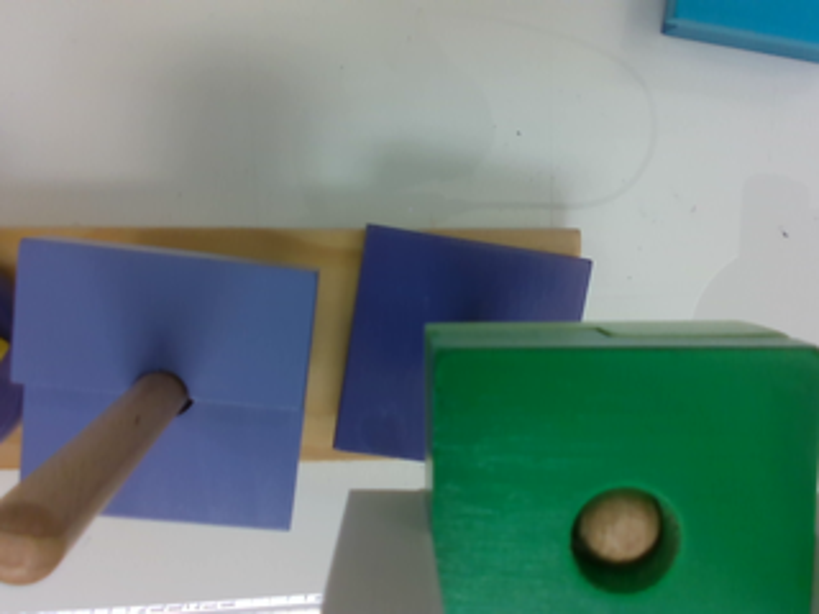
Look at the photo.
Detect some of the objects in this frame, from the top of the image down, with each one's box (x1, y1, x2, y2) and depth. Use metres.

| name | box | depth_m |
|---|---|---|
| blue block | [335, 225, 591, 460] | 0.267 |
| blue block | [13, 240, 317, 530] | 0.205 |

